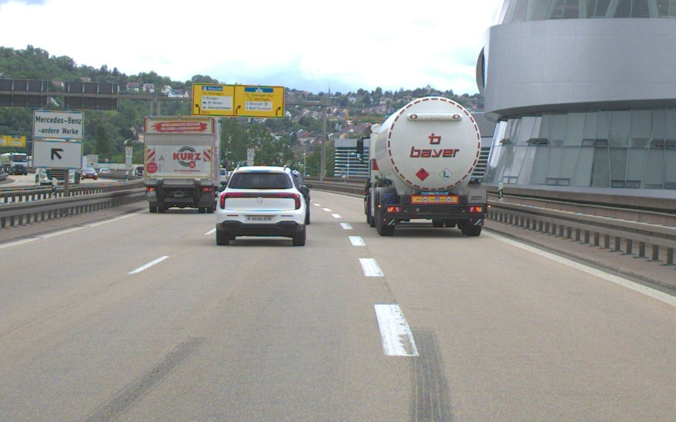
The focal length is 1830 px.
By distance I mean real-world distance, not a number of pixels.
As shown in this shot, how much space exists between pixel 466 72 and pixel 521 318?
2411cm

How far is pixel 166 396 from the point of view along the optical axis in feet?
41.3

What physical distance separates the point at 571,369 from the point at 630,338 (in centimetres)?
289

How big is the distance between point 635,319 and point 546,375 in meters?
5.43

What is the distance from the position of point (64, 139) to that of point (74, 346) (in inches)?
1694

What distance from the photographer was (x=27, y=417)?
1150 centimetres

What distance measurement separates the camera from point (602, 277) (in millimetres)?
27601

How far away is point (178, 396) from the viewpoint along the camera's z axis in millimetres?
12599

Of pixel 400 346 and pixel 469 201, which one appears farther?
pixel 469 201

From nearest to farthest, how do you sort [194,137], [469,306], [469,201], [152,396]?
[152,396] < [469,306] < [469,201] < [194,137]

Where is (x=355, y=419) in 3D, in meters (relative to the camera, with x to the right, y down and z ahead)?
(0.11, 1.30, 11.55)

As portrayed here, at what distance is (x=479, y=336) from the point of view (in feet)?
57.5

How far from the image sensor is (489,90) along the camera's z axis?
43162 millimetres

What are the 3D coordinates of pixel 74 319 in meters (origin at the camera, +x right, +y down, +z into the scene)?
(-2.68, 1.10, 18.65)

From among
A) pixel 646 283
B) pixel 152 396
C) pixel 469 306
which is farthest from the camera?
pixel 646 283

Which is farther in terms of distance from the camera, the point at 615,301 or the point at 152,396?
the point at 615,301

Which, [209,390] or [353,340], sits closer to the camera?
[209,390]

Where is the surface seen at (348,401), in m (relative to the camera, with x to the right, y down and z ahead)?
(0.07, 1.29, 12.41)

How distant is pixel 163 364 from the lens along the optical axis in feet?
48.3

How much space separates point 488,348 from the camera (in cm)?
1634

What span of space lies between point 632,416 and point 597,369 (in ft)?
9.27

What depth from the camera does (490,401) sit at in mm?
12545

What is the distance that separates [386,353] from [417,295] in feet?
24.3
